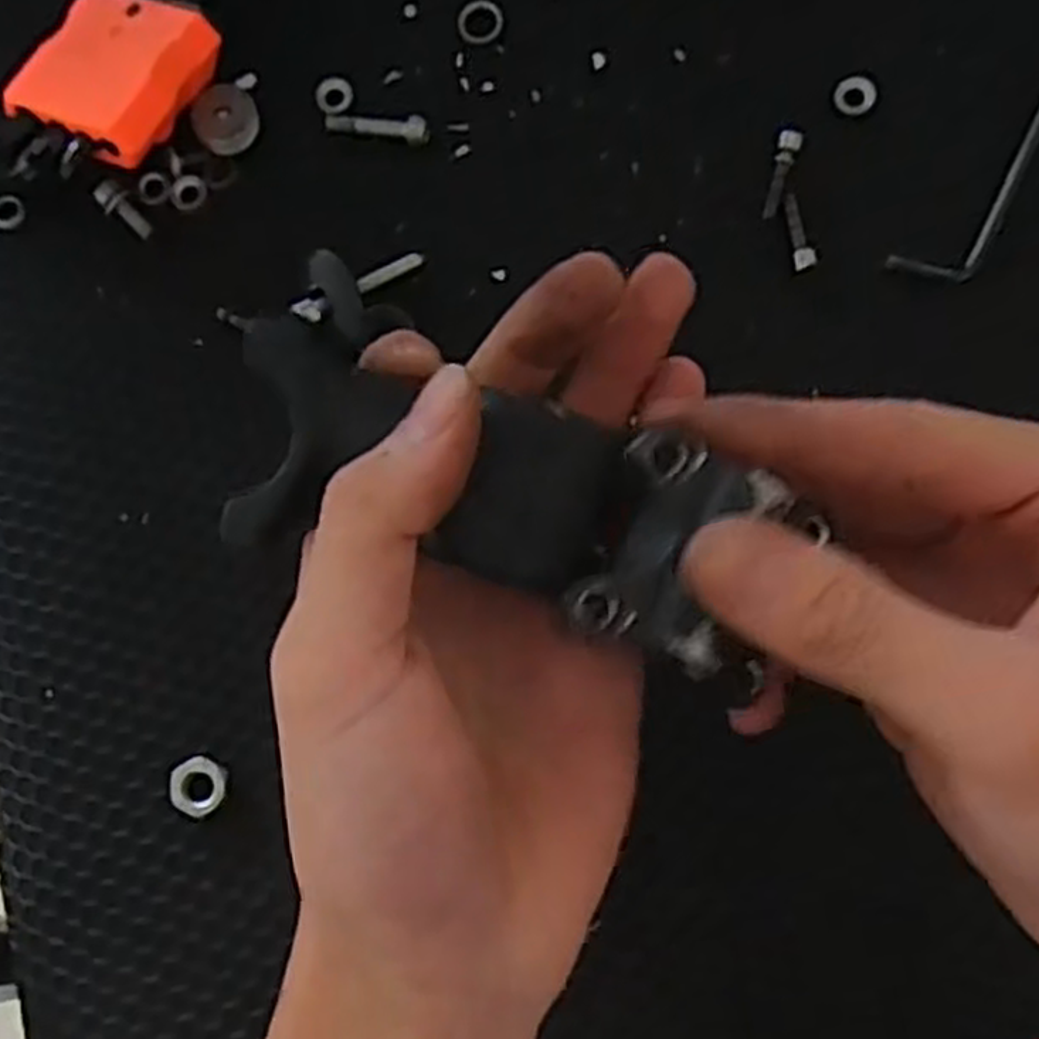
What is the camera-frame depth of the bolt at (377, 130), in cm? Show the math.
Edges: (326, 130), (430, 130)
Real size parallel to the image plane ≈ 3.3 cm
Apparent size = 430 − 326 = 104 px
Focal length ≈ 1040 px
Depth = focal length × real size / apparent size = 1040 × 3.3 / 104 = 33.0 cm
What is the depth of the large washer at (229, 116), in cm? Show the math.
Edges: (225, 82), (225, 158)
Real size parallel to the image plane ≈ 2.4 cm
Apparent size = 158 − 82 = 76 px
Depth = focal length × real size / apparent size = 1040 × 2.4 / 76 = 32.8 cm
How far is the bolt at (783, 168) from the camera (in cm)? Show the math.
Edges: (791, 127), (768, 220)
Real size parallel to the image plane ≈ 2.9 cm
Apparent size = √((791 − 768)² + (220 − 127)²) = 96 px
Depth = focal length × real size / apparent size = 1040 × 2.9 / 96 = 31.4 cm
